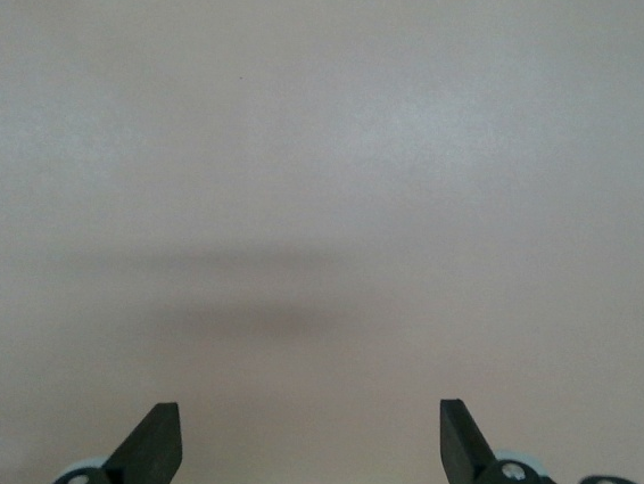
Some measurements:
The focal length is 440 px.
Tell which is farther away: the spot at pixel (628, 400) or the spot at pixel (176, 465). the spot at pixel (628, 400)
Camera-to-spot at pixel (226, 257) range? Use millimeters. around 629 mm
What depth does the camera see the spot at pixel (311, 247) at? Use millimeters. around 618 mm
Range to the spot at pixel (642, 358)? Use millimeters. around 605 mm
